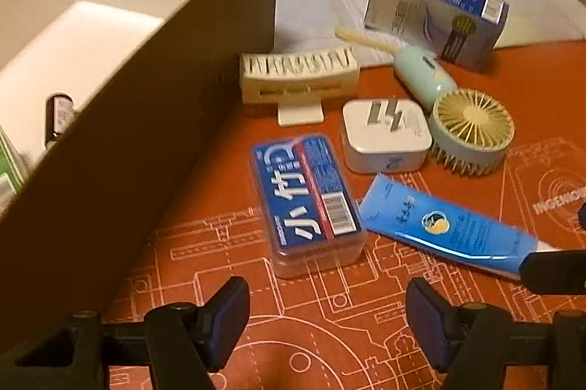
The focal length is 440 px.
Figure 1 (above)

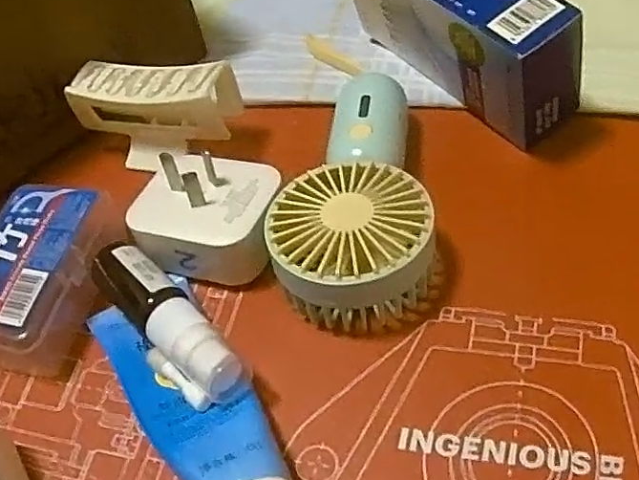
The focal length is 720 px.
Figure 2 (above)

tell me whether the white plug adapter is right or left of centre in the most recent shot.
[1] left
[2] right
1
